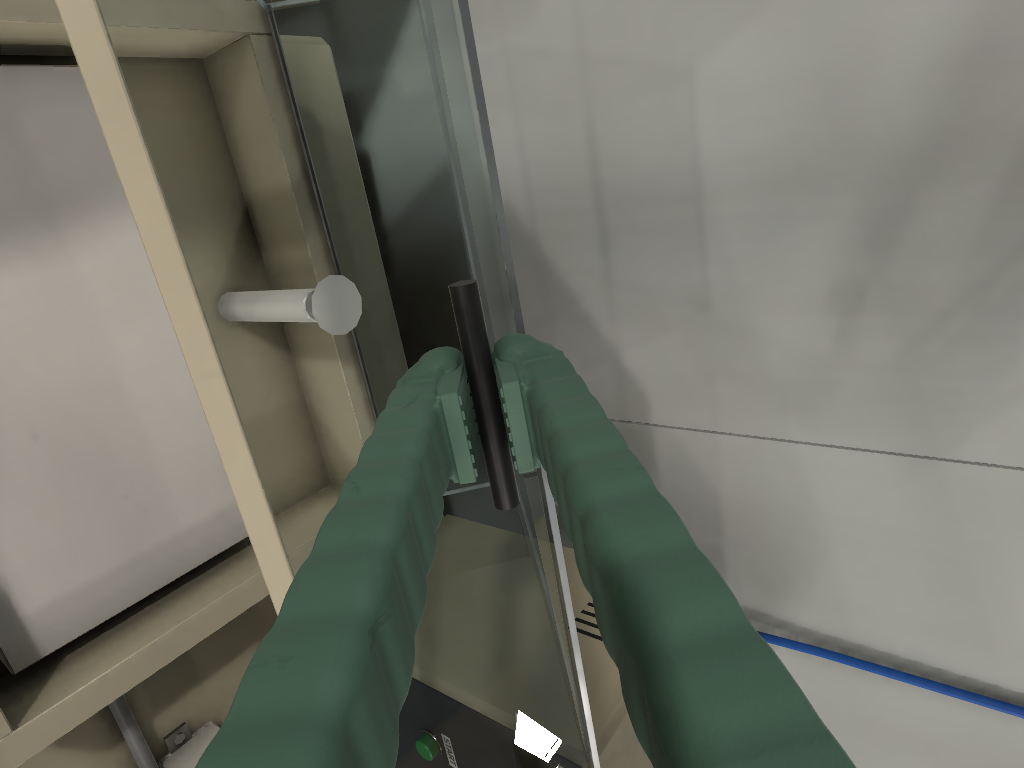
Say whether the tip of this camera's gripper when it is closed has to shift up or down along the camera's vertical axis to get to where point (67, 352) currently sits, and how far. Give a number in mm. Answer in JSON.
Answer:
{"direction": "up", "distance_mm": 28}

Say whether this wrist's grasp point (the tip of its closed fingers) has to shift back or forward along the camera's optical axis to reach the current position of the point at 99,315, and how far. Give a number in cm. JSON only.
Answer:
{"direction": "forward", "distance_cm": 23.7}

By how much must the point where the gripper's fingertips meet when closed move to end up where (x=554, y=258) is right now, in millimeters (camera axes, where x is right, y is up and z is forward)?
(59, 151, 491)

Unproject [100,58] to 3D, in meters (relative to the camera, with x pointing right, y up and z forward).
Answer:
(-0.133, 0.106, 0.202)

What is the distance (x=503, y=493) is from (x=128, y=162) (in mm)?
174

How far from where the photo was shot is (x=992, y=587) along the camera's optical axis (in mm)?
567

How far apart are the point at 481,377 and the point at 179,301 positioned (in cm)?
11.5

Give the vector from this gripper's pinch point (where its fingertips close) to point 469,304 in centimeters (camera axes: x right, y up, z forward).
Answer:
(-0.5, 3.2, -2.4)

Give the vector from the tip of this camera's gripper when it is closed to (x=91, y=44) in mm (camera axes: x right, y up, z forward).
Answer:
(-126, 114, -33)

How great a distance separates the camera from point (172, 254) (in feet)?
0.731

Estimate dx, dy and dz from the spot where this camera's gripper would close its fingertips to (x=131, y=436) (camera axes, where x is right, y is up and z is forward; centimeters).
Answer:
(-29.2, -3.7, 26.1)

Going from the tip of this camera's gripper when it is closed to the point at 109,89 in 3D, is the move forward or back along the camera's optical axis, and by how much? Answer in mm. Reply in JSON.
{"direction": "back", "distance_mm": 29}

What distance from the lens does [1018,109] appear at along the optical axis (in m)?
0.442

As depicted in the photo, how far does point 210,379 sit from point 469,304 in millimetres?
108

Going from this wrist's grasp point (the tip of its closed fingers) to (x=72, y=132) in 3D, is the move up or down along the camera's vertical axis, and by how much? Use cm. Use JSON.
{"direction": "up", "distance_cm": 18.6}

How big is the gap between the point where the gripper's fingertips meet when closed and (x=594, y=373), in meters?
0.528

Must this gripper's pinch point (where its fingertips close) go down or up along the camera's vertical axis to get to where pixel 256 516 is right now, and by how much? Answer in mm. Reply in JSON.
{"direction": "down", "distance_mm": 50}

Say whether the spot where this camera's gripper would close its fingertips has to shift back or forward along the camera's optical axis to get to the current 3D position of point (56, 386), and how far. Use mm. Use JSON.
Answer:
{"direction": "forward", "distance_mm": 219}

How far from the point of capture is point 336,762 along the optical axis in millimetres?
81

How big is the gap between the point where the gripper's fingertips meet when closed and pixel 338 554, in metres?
0.118
